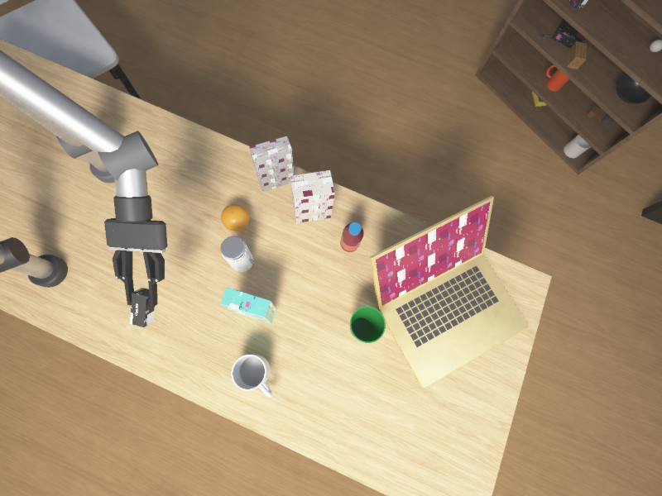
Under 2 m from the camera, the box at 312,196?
Yes.

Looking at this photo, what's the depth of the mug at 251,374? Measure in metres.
Around 0.942 m.

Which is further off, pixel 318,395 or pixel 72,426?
Pixel 72,426.

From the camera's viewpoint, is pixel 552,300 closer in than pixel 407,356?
No.

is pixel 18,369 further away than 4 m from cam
No.

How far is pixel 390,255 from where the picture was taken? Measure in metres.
Around 0.866 m.

